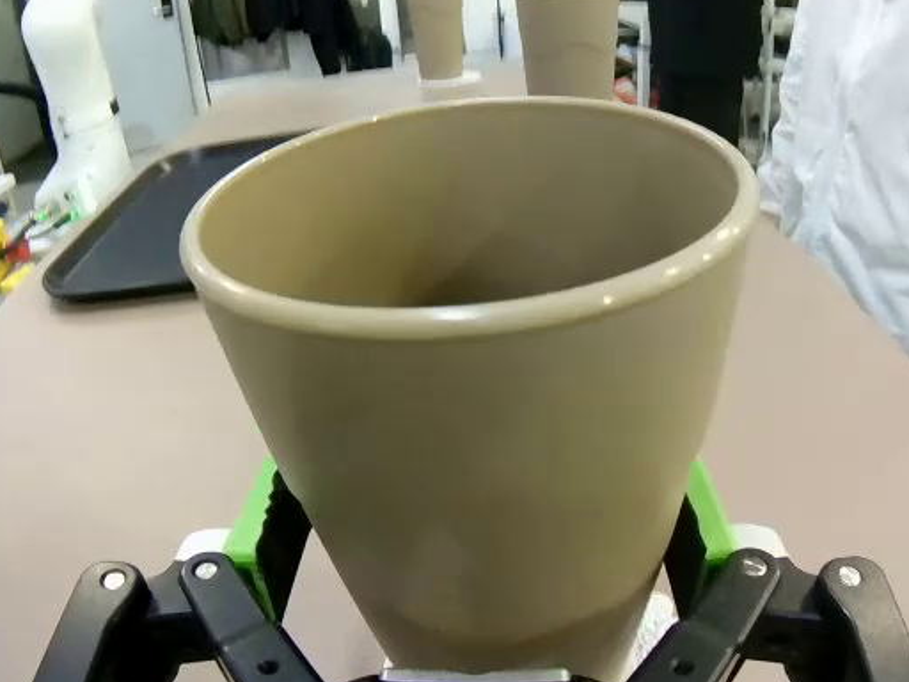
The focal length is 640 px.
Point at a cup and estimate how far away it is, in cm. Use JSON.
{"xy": [570, 22], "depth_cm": 45.9}
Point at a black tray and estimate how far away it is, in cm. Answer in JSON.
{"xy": [125, 253], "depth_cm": 46.7}
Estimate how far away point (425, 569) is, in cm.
8.4
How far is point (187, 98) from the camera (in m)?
3.93
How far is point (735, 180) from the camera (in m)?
0.08
